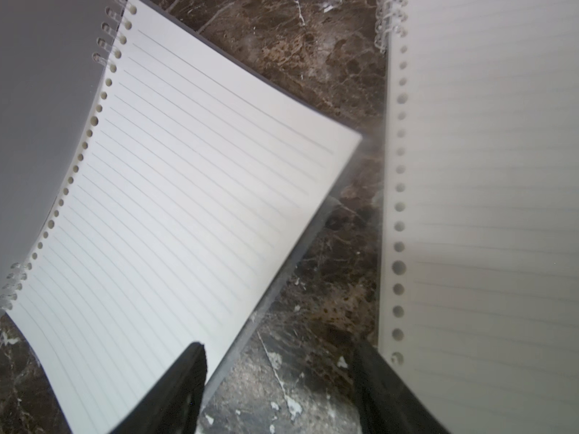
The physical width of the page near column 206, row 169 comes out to 26.1 cm.
